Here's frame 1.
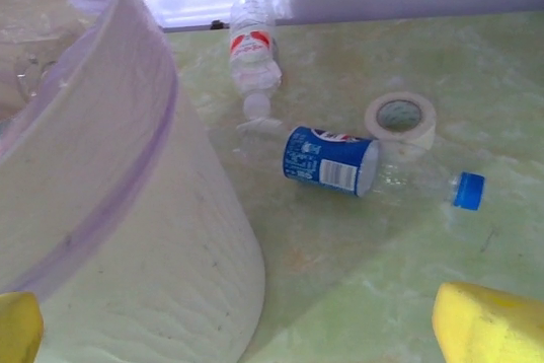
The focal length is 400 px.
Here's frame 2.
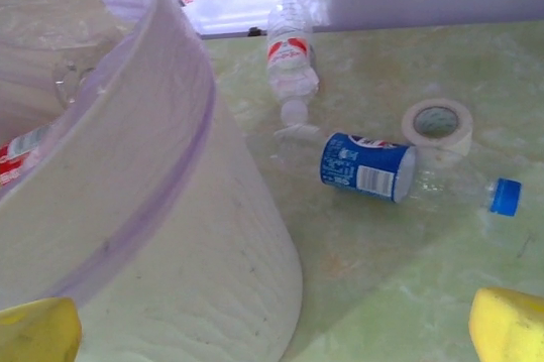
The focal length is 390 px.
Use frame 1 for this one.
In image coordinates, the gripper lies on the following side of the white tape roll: left.
